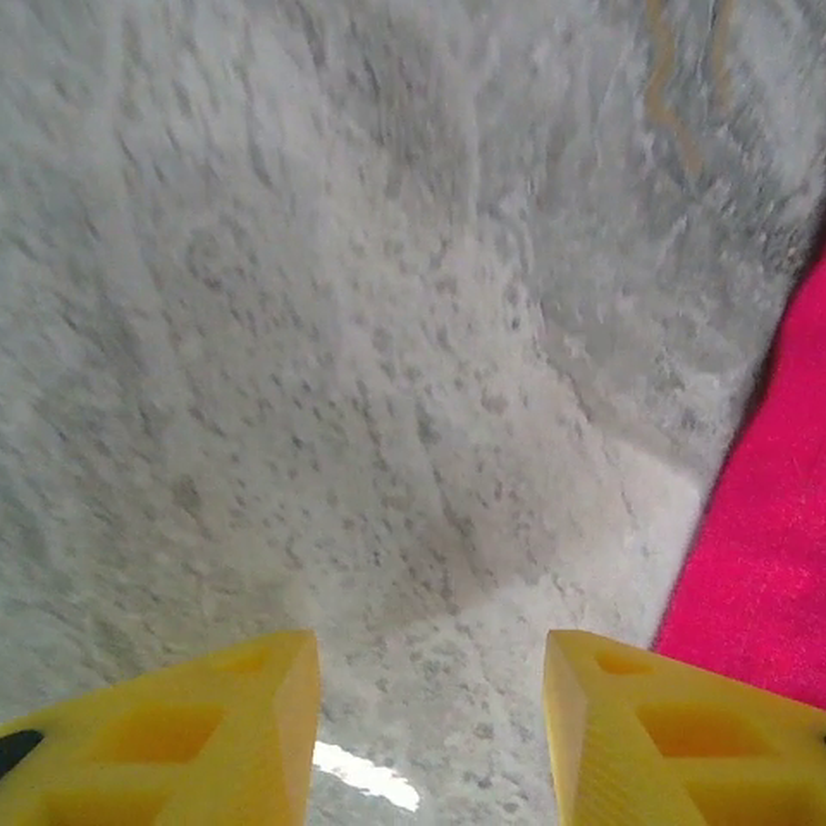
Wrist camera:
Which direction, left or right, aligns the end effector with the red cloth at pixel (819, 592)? right
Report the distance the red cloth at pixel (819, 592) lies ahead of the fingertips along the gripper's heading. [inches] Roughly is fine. 1 in
